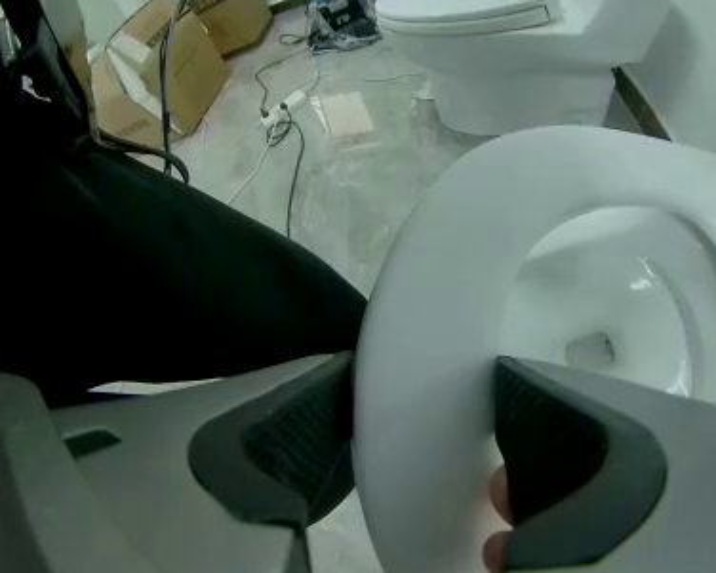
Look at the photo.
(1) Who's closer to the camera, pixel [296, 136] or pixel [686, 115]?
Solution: pixel [686, 115]
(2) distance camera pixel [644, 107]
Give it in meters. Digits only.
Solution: 0.513
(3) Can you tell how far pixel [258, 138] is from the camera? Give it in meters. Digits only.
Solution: 1.122
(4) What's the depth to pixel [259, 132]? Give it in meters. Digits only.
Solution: 1.130
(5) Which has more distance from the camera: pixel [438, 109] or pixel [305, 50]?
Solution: pixel [305, 50]
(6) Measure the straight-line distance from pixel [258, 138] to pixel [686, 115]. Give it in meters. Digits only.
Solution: 1.537
